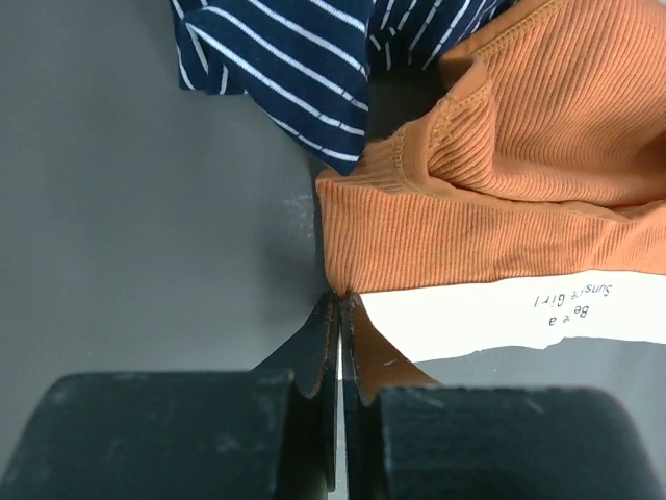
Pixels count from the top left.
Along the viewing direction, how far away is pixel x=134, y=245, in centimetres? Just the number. 11.9
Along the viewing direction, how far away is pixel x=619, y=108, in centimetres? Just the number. 13.7
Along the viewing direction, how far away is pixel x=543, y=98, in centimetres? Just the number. 12.8
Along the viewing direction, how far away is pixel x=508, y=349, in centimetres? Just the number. 19.3
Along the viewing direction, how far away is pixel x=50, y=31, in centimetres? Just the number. 9.6
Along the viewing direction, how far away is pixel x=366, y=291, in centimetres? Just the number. 14.8
